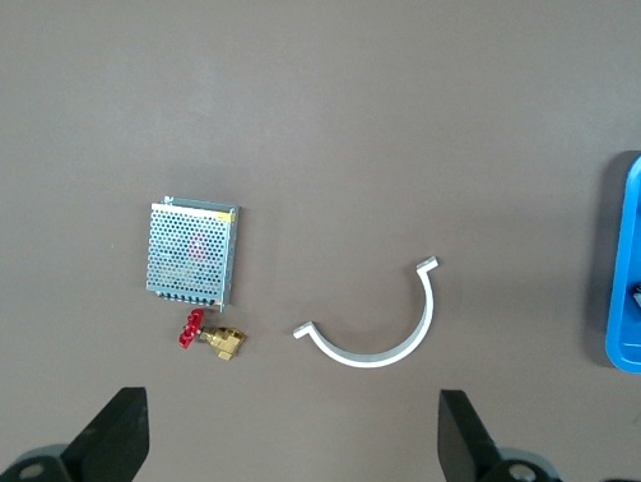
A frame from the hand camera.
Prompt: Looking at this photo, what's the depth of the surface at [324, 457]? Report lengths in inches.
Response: 26.3 in

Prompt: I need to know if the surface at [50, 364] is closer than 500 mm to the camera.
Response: No

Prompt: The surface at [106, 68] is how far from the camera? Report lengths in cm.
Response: 61.4 cm

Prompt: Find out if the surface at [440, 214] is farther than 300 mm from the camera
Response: Yes

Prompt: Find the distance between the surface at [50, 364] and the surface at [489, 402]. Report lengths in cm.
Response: 59.5 cm

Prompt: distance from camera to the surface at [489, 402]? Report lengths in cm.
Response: 63.2 cm

